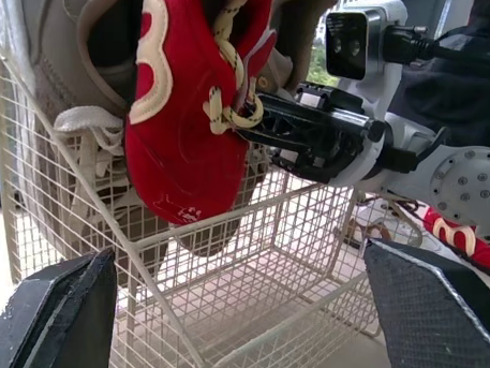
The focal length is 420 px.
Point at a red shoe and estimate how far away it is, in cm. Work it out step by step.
Pixel: (186, 167)
Endpoints: (137, 88), (243, 103)
Size in pixels = √((243 − 137)² + (103 − 88)²) = 107 px
Physical size ≈ 5.2 cm
Depth = focal length × physical size / size in pixels = 420 × 5.2 / 107 = 20.4 cm
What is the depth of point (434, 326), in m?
0.073
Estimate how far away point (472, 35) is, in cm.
90.9
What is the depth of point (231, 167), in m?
0.234
